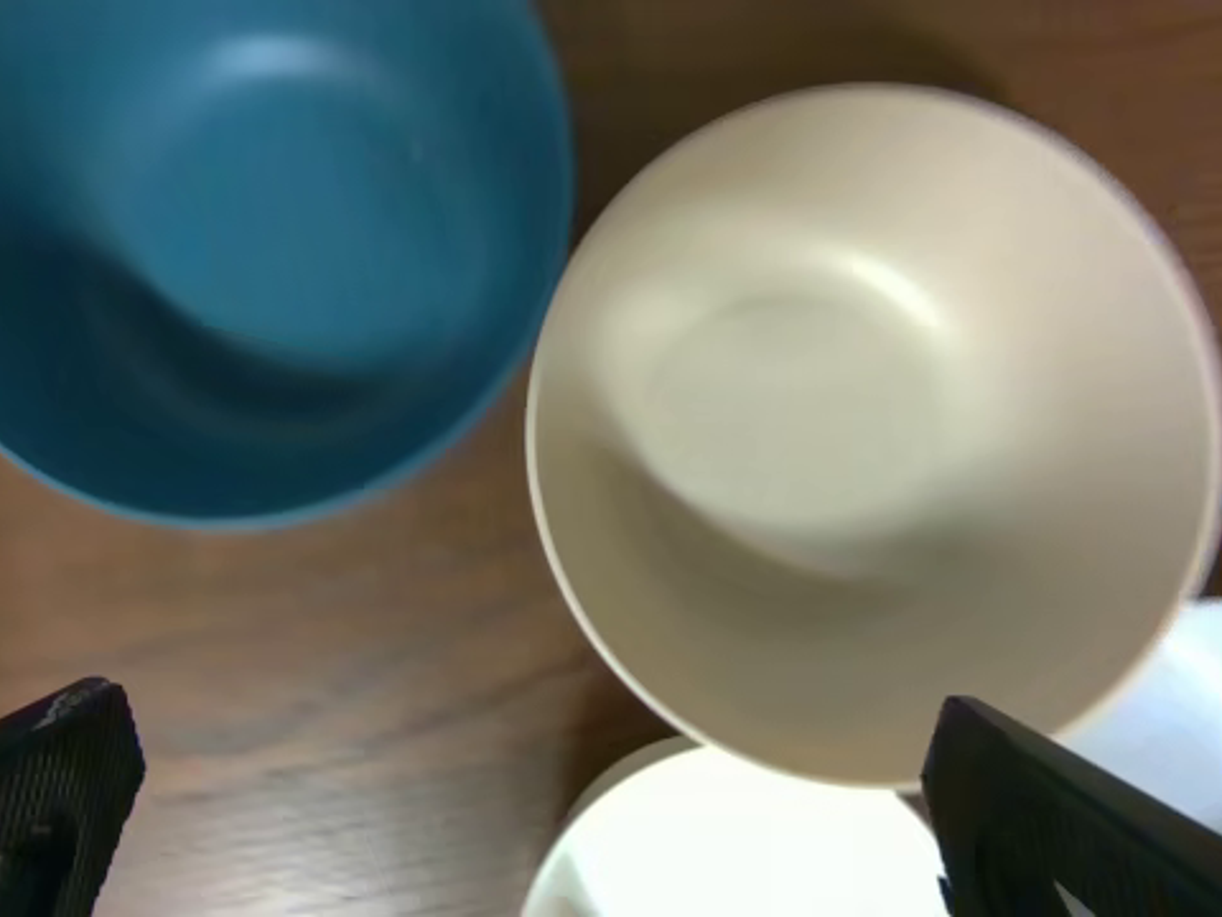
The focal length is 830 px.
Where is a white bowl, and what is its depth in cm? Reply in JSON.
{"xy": [879, 408], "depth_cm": 26.6}
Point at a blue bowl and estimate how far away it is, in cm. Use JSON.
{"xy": [225, 194], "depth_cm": 26.9}
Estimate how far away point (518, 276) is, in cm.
24.5
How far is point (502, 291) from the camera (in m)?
0.254
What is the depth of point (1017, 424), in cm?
25.0
